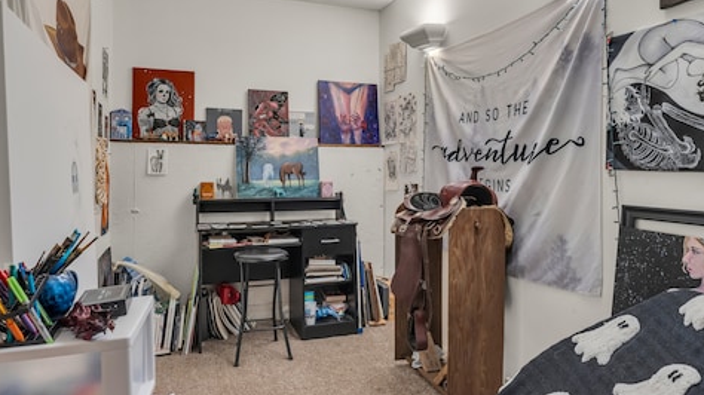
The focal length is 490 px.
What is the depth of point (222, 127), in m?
3.98
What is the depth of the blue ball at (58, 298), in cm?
91.3
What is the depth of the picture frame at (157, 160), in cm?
376.9
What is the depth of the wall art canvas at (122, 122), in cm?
364.5
